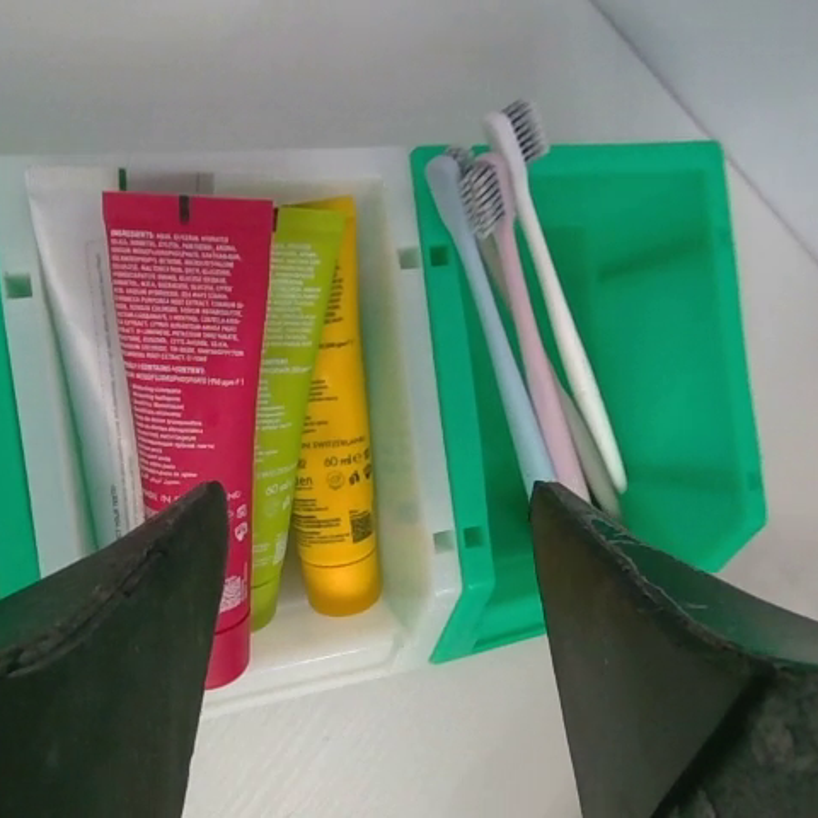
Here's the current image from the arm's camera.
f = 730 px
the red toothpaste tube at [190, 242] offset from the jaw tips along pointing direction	8 centimeters
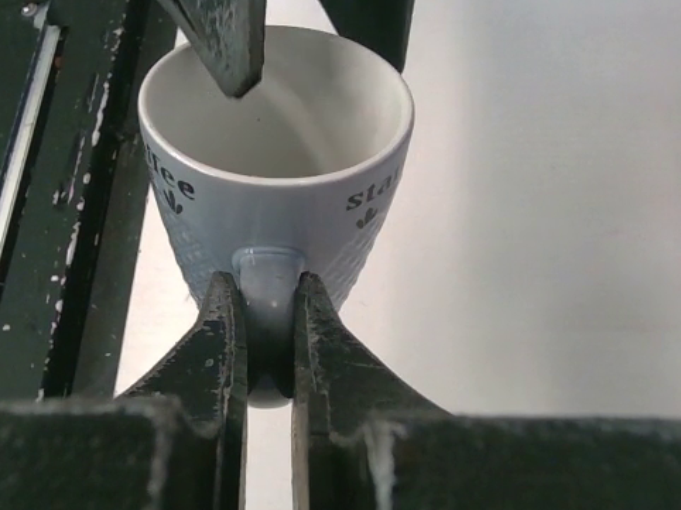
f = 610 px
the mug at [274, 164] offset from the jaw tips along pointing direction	5 centimeters
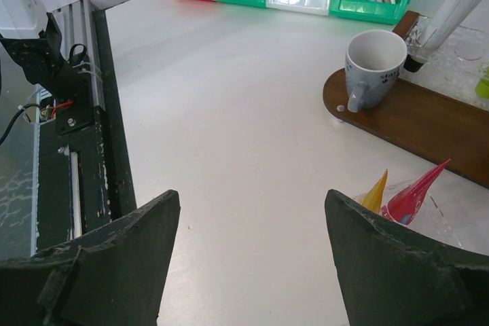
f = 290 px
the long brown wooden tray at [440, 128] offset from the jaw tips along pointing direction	20 centimeters
